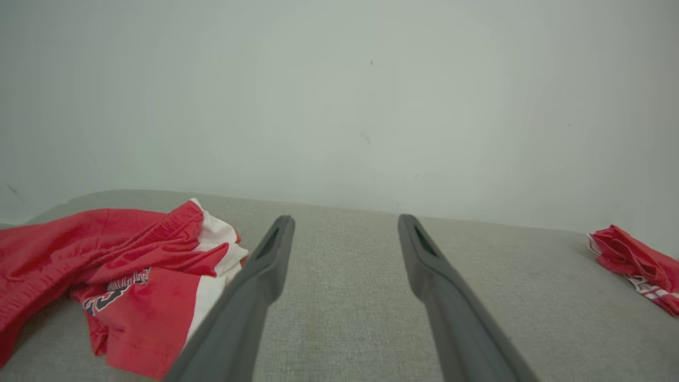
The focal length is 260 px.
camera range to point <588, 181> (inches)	30
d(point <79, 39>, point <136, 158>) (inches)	10
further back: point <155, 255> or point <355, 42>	point <355, 42>
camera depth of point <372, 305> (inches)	10
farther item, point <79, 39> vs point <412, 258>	point <79, 39>
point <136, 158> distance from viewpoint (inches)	24
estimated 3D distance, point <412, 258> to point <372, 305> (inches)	7
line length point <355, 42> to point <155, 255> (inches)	21
